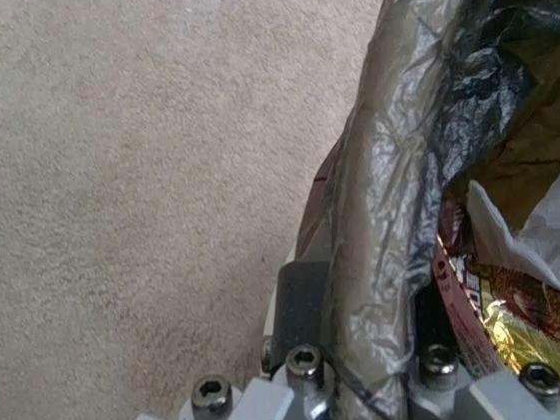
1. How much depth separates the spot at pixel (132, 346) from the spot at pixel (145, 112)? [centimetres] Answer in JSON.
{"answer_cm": 7.2}
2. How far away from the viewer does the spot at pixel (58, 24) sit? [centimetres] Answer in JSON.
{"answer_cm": 46.1}
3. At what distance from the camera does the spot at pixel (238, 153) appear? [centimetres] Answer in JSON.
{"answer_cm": 43.2}
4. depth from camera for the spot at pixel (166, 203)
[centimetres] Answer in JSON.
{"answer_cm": 40.7}
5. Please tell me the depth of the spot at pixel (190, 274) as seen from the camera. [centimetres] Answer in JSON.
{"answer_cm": 38.8}
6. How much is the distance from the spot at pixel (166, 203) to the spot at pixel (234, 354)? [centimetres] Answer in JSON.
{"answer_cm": 11.0}
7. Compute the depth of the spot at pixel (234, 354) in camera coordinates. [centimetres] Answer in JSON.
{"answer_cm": 36.9}
